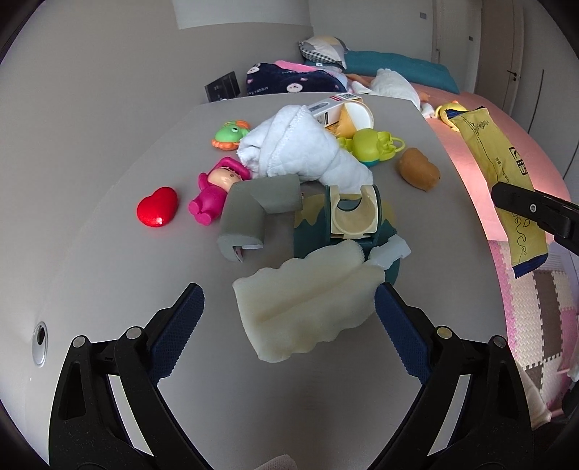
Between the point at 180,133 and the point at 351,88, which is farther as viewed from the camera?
the point at 351,88

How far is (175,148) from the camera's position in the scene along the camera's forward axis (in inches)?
12.26

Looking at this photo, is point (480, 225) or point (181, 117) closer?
point (480, 225)

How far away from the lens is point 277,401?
3.93 inches

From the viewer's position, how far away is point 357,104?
0.789 feet

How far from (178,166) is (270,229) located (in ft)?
0.608

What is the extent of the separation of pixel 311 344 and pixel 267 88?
2.180ft

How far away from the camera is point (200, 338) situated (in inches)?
5.02

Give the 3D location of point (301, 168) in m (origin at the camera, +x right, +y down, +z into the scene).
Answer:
(0.009, -0.049, 0.174)

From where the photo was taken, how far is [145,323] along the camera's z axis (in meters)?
0.134

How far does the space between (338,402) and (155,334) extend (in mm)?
101

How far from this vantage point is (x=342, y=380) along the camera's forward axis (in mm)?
104

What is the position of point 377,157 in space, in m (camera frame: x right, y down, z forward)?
(0.085, -0.071, 0.198)

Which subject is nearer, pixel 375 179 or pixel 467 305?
pixel 467 305

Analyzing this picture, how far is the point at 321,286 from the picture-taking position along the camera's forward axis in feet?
0.394

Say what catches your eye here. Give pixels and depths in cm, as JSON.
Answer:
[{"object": "rolled white towel", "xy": [297, 148], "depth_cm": 16.4}, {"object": "grey L-shaped corner guard", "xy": [253, 213], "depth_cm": 15.5}, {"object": "red heart", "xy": [157, 212], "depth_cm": 18.4}, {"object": "pink doll", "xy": [217, 188], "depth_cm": 17.6}, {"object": "dark green toy", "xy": [347, 224], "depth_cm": 12.7}]

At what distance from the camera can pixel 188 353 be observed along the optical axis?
0.121 meters

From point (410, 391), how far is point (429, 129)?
1.139 ft
